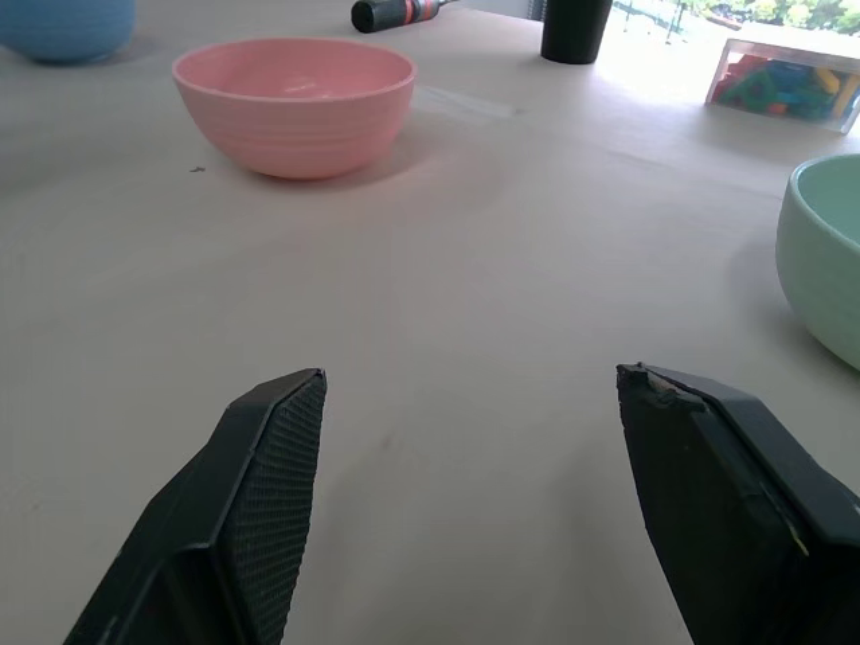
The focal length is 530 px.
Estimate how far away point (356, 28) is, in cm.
57.7
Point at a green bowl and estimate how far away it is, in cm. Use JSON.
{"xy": [825, 281], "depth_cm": 17.3}
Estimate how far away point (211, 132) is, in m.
0.257
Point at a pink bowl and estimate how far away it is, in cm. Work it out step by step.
Location: (324, 131)
Edge pixels: (187, 108), (407, 108)
Size in pixels = 407 − 187 = 220 px
Real size ≈ 10.7 cm
Distance from the camera = focal length × real size / size in pixels = 530 × 10.7 / 220 = 25.8 cm
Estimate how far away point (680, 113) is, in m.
0.419
